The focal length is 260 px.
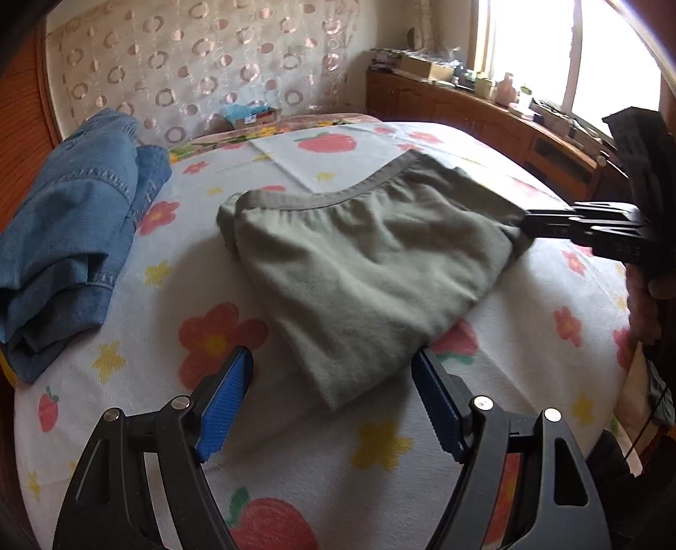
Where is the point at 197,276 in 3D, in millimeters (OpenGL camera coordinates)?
(-91, 0, -154)

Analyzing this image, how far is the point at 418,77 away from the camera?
1.304 meters

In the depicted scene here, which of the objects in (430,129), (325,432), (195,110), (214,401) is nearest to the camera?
(214,401)

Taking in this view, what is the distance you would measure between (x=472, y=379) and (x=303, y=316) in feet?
0.294

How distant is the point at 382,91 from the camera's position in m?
1.628

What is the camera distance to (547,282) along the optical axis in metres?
0.161

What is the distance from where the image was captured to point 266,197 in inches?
5.57

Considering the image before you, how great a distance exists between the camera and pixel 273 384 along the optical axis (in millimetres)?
112

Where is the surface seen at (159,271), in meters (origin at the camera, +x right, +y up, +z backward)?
(-0.126, 0.004, -0.156)

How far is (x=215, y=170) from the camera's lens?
0.844 ft

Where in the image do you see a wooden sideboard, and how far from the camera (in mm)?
[487, 118], 1043 mm

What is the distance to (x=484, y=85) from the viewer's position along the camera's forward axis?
3.680 ft

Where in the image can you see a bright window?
(572, 55)

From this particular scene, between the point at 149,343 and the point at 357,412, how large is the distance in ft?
0.392

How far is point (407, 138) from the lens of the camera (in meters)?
0.326

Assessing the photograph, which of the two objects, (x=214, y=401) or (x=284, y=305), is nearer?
(x=214, y=401)

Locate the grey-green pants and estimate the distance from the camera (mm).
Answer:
(359, 263), 131 mm

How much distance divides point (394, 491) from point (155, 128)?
207.0 cm

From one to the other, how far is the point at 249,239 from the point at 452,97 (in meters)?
1.611

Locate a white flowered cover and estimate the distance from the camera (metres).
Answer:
[155,375], 0.108 metres

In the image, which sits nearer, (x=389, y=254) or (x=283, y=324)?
(x=283, y=324)
